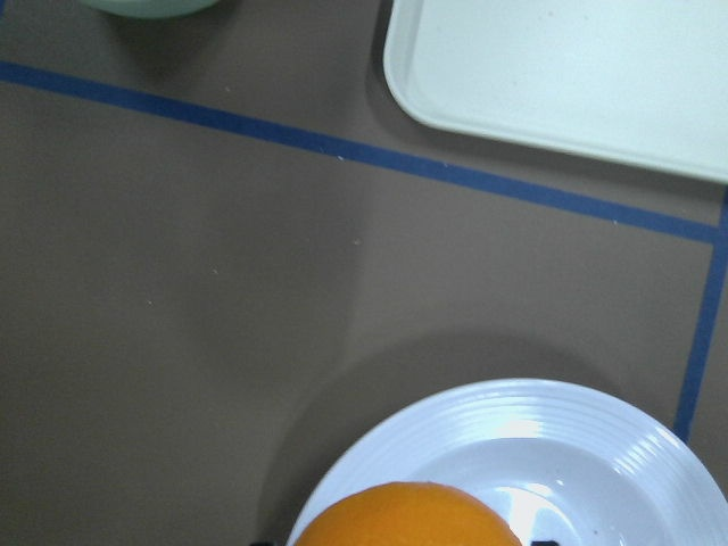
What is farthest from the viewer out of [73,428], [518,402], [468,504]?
[73,428]

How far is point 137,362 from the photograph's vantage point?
26.3 cm

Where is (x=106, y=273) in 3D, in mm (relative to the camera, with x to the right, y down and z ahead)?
(-128, -1, 262)

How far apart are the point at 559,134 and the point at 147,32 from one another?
0.213 m

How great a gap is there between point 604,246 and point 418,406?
129 mm

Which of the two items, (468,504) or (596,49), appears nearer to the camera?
(468,504)

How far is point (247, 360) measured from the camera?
10.39 inches

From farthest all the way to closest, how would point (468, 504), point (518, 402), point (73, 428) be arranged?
point (73, 428) → point (518, 402) → point (468, 504)

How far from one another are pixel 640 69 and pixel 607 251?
95 millimetres

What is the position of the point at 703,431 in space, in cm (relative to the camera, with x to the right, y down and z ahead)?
(17.6, 8.1, 27.3)

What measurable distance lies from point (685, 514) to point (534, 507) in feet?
0.218

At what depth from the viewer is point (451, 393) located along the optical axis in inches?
9.18

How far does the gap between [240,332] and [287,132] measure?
0.337ft

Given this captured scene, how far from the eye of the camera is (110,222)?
0.861 feet

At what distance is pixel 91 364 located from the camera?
0.262 m

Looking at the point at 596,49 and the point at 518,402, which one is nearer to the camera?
the point at 518,402

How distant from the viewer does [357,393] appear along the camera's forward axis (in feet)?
0.867

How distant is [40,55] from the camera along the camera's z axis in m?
0.261

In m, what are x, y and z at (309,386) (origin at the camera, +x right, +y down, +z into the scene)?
(-0.027, 0.055, 0.264)

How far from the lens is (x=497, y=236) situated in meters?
0.269

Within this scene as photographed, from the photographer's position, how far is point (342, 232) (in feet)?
0.873

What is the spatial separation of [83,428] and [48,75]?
17.6 centimetres

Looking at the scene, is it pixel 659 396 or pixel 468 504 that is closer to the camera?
pixel 468 504
